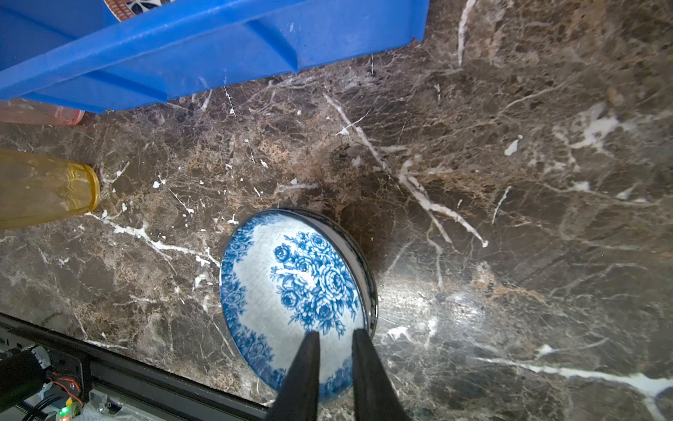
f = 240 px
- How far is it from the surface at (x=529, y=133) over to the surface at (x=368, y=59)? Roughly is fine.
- 13 centimetres
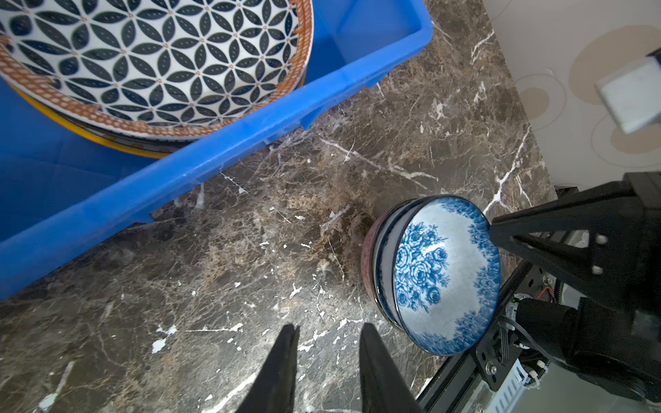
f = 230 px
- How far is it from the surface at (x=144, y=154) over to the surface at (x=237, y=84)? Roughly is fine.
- 8 centimetres
